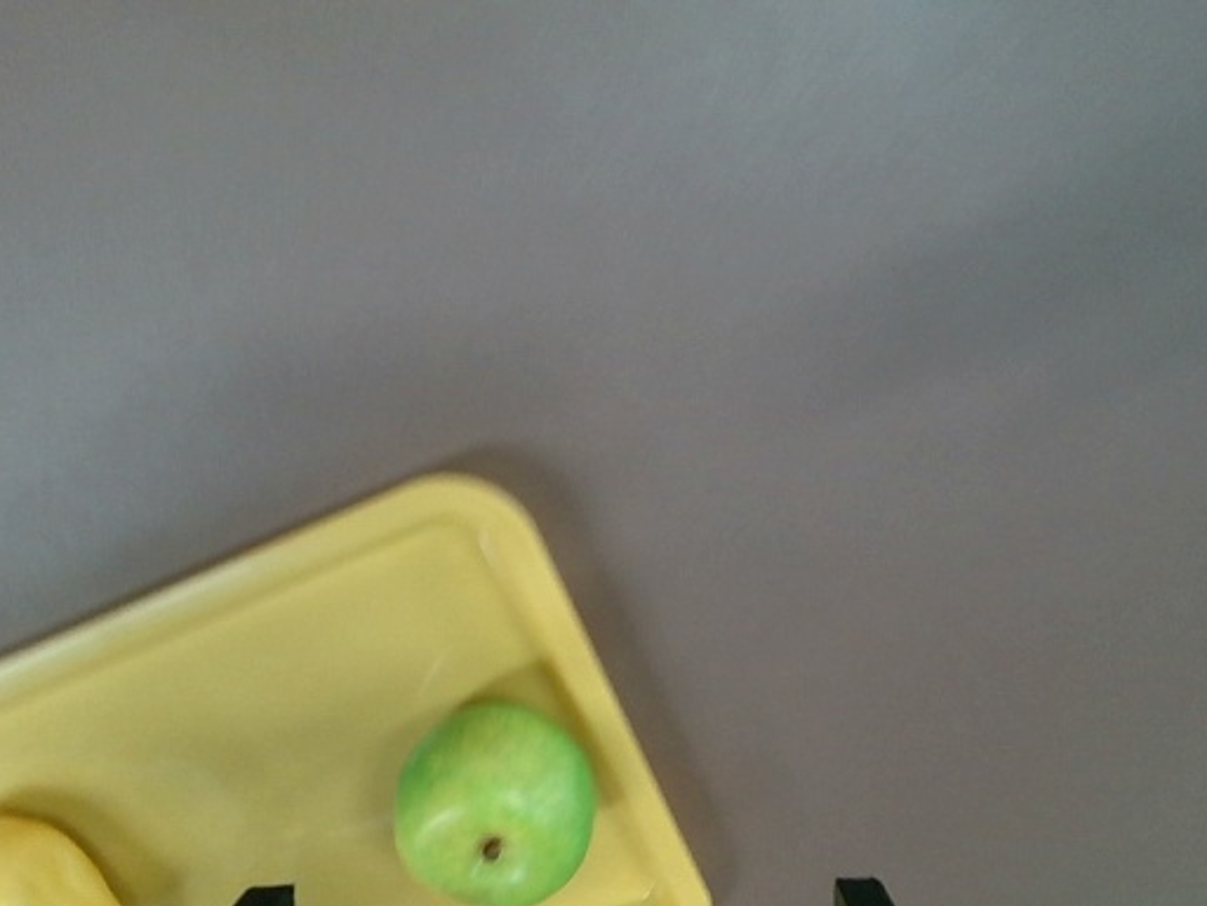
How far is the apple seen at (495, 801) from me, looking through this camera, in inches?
About 13.4in.

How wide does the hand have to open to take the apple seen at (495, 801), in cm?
About 7.9cm.

